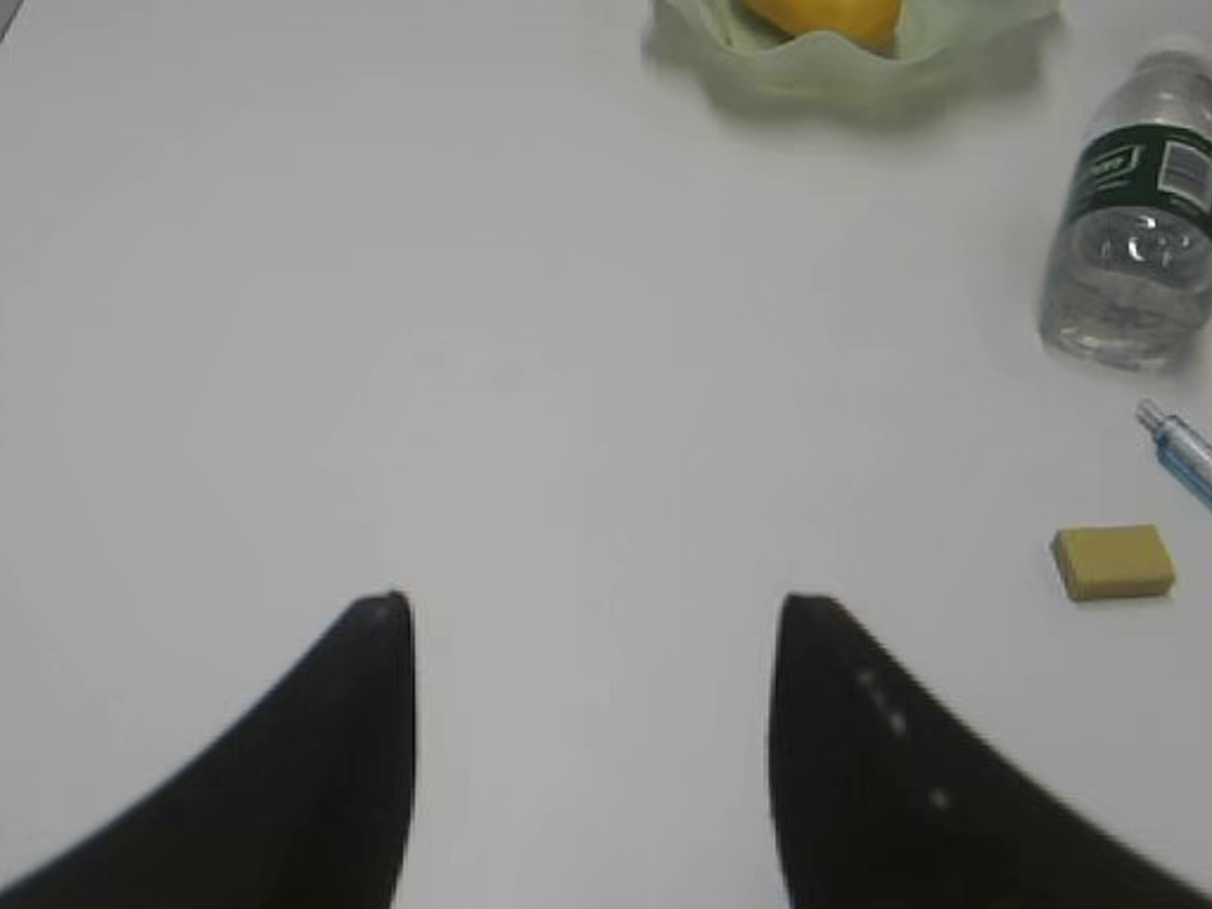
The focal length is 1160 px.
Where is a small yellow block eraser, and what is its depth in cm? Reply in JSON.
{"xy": [1104, 561], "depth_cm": 38.2}
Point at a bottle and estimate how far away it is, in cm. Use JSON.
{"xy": [1130, 283], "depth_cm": 42.1}
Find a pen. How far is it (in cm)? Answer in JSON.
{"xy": [1189, 456], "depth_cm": 41.3}
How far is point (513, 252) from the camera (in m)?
0.503
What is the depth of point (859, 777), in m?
0.089
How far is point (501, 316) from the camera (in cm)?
47.8
